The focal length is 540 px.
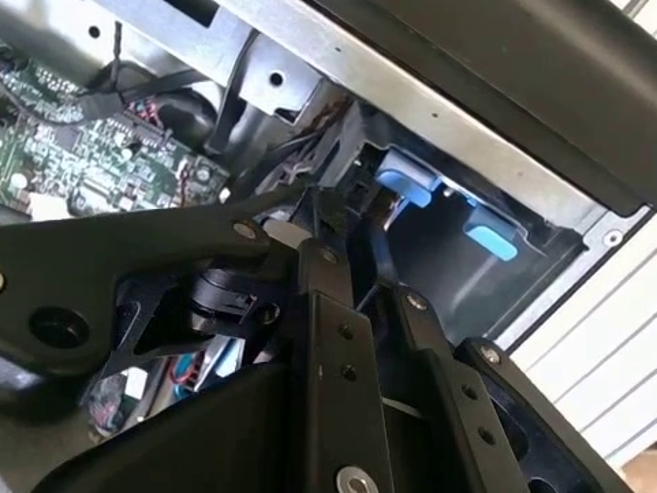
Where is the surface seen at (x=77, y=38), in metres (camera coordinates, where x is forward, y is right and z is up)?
(0.275, -0.129, 0.107)

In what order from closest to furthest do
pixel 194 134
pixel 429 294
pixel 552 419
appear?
pixel 552 419
pixel 429 294
pixel 194 134

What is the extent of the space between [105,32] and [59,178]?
0.084 meters

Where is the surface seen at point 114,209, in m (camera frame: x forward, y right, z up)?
(0.307, -0.123, 0.021)

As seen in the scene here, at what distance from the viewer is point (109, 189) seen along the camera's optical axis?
0.988ft

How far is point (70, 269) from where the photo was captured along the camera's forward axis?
0.251 ft

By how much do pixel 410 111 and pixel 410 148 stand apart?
0.021 meters

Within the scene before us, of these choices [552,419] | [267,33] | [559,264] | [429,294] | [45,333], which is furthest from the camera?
[429,294]

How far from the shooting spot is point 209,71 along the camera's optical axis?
19.5 centimetres

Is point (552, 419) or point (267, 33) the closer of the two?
point (552, 419)

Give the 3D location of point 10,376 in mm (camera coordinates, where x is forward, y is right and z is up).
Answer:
(62, -37, -15)

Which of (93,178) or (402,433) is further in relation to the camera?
(93,178)

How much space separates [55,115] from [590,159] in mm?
260

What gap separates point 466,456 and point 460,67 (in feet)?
0.287

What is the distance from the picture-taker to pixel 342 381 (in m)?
0.079

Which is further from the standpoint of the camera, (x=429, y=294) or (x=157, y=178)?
(x=157, y=178)

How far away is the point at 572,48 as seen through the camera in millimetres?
124

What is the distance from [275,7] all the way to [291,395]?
86 millimetres

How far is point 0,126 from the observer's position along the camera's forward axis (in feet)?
0.933

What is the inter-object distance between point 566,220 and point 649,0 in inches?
7.68

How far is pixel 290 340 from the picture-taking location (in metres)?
0.091

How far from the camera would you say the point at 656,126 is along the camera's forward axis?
0.131 m

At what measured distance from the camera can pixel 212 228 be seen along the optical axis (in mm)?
105
